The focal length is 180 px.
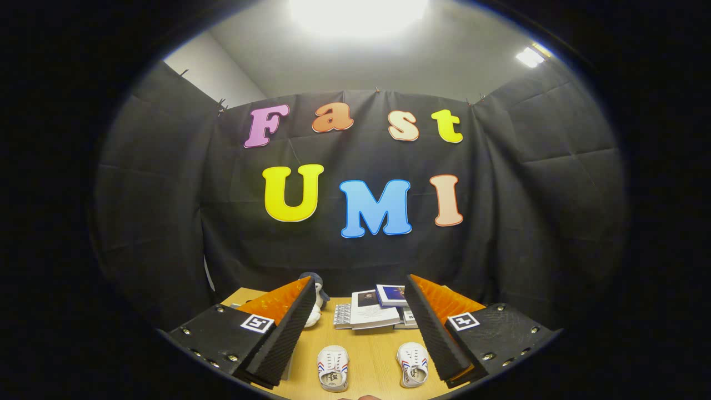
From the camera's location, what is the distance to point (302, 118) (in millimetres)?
885

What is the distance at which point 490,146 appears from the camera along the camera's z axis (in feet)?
2.709

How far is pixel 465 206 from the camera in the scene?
84.2 cm

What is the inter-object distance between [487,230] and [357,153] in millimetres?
814

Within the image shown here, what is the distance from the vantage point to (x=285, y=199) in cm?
84.7

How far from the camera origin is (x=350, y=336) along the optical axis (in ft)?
1.493

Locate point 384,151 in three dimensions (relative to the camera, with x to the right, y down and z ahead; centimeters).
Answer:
(11.7, -31.7, 85.7)

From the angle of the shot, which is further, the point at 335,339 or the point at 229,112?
the point at 229,112

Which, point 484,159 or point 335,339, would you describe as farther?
point 484,159

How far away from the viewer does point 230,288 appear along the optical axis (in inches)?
32.10

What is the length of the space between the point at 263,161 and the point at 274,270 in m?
0.673

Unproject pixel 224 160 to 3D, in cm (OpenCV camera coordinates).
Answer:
(-83.5, -32.8, 85.9)

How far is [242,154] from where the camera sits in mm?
868

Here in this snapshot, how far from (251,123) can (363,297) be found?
4.064 feet

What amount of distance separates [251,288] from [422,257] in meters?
0.980

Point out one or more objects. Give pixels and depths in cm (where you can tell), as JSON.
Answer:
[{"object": "wooden table", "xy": [369, 347]}, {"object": "small plush toy", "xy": [320, 297], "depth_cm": 65.5}]

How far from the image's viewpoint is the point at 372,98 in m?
0.879
